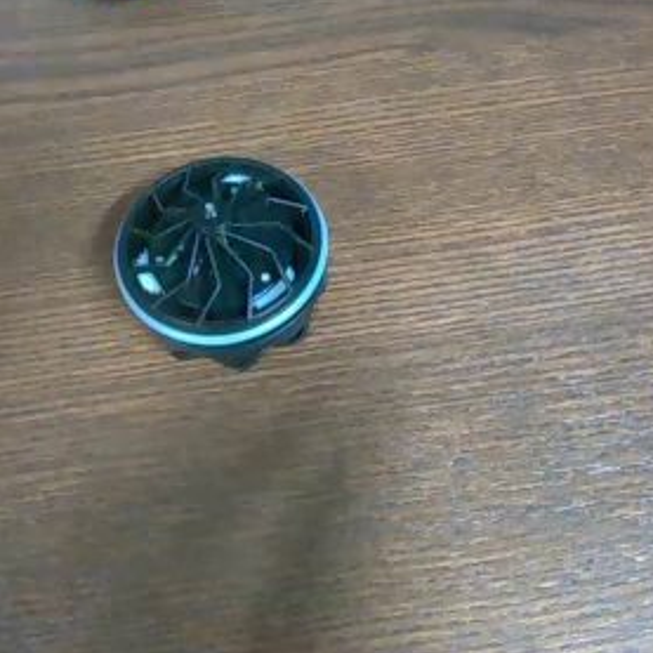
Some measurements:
From what you can see, is the black finned disc seen at (225, 229) too wide to fit between fingers opened to 0.08 metres? Answer yes or no.
no
If we moved the black finned disc seen at (225, 229) instead of the camera, which way sideways would it need to go to be horizontally centred in the photo?
right
